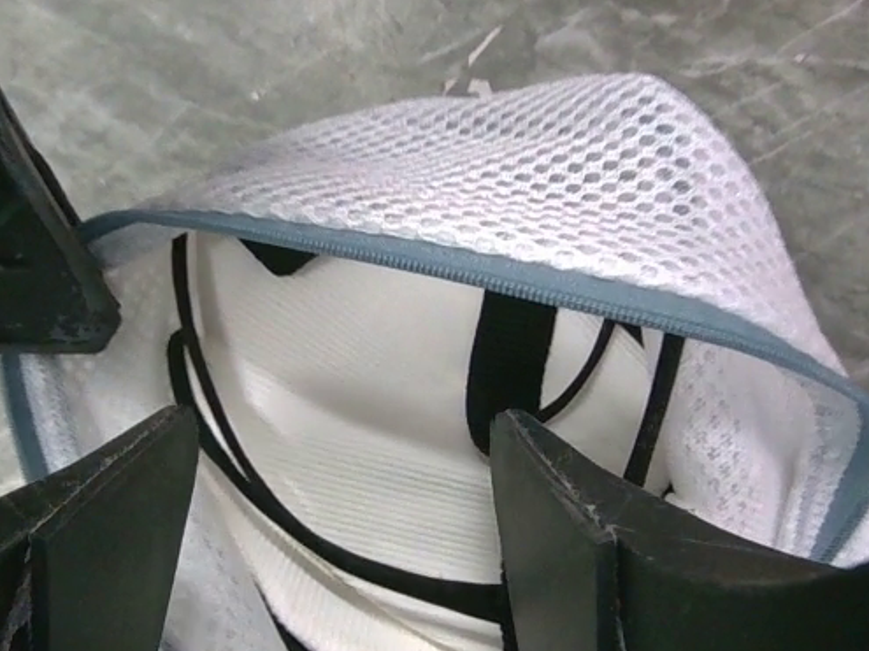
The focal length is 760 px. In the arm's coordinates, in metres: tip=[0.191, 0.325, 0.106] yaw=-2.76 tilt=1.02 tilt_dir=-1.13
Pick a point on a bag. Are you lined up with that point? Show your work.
Bag: pixel (448, 262)
Going straight down, the gripper lands at: (366, 429)
Offset right in the picture ≈ 0.021 m
Offset up in the picture ≈ 0.027 m
Picture right, in the arm's axes = (cos(yaw), sin(yaw)) = (cos(-2.76), sin(-2.76)) = (-0.928, -0.372)
Picture up, in the arm's axes = (-sin(yaw), cos(yaw)) = (0.372, -0.928)
Move = offset right × picture right + offset up × picture up = 0.021 × (-0.928, -0.372) + 0.027 × (0.372, -0.928) = (-0.009, -0.033) m
Goal = tip + move = (0.191, 0.325) + (-0.009, -0.033) = (0.182, 0.292) m
Length of the move = √((-0.009)² + (-0.033)²) = 0.034 m
Lined up (within 0.02 m)? 0.034 ≥ 0.02, so no
